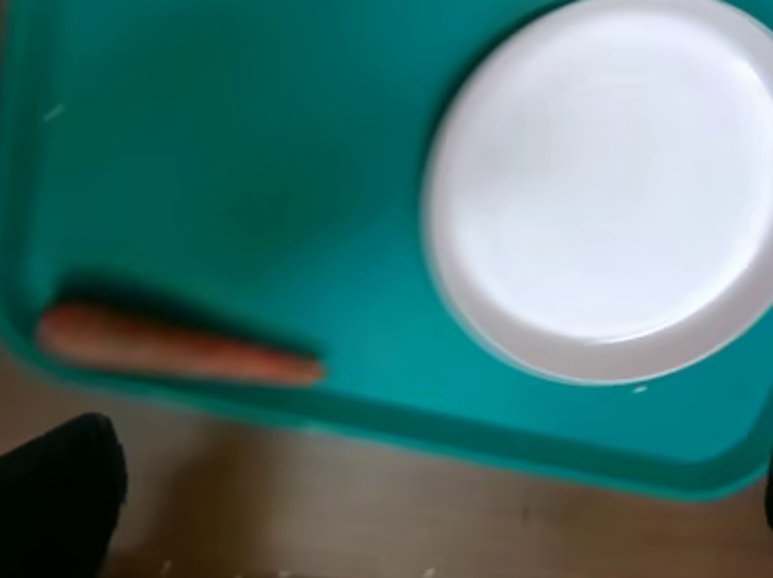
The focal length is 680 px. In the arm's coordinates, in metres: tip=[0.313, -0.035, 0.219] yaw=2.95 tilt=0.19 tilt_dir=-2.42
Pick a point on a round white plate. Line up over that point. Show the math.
Round white plate: pixel (625, 197)
Going straight down, the gripper lands at: (388, 136)
Gap right in the picture ≈ 0.113 m
Gap up in the picture ≈ -0.030 m
Picture right, in the arm's axes = (cos(yaw), sin(yaw)) = (cos(2.95), sin(2.95)) = (-0.982, 0.190)
Picture up, in the arm's axes = (-sin(yaw), cos(yaw)) = (-0.190, -0.982)
Move = gap right × picture right + gap up × picture up = 0.113 × (-0.982, 0.190) + (-0.030) × (-0.190, -0.982) = (-0.105, 0.051) m
Target = tip + move = (0.313, -0.035) + (-0.105, 0.051) = (0.208, 0.016) m
Distance to move = √((-0.105)² + 0.051²) = 0.117 m
Already lined up (within 0.02 m)? 0.117 ≥ 0.02, so no
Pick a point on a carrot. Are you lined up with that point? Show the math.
Carrot: pixel (114, 342)
Going straight down, the gripper lands at: (388, 136)
Gap right in the picture ≈ -0.122 m
Gap up in the picture ≈ -0.086 m
Picture right, in the arm's axes = (cos(yaw), sin(yaw)) = (cos(2.95), sin(2.95)) = (-0.982, 0.190)
Picture up, in the arm's axes = (-sin(yaw), cos(yaw)) = (-0.190, -0.982)
Move = gap right × picture right + gap up × picture up = -0.122 × (-0.982, 0.190) + (-0.086) × (-0.190, -0.982) = (0.136, 0.061) m
Target = tip + move = (0.313, -0.035) + (0.136, 0.061) = (0.449, 0.026) m
Distance to move = √(0.136² + 0.061²) = 0.149 m
Lined up (within 0.02 m)? 0.149 ≥ 0.02, so no
